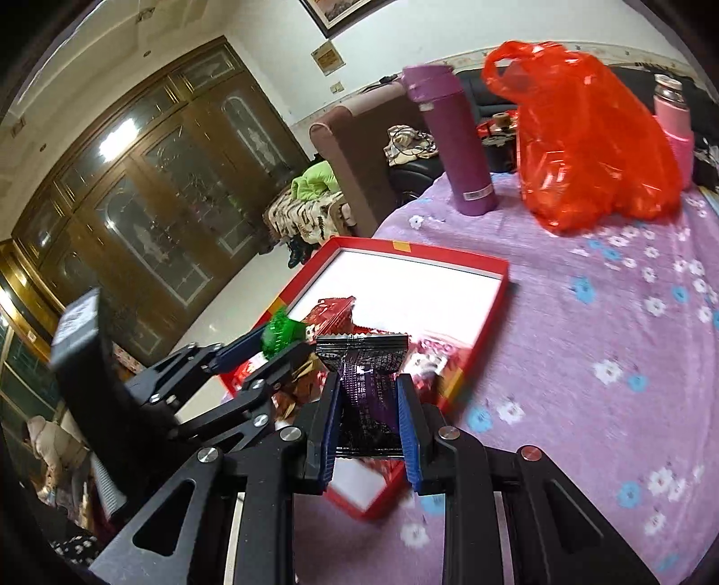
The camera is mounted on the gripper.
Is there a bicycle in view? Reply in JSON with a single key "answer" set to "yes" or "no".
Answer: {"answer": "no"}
In this picture, how far from the camera is the green packet at (283, 335)? A rough figure will do.
Answer: 190 mm
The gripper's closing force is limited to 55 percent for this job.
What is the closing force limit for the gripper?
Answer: The gripper's closing force is limited to 55 percent.
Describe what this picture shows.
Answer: A gripper holds a small dark packet over a red-edged box of wrapped items in a living room, with a flask and a plastic bag nearby.
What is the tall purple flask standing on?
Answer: The tall purple flask is standing on the table covered with a floral cloth.
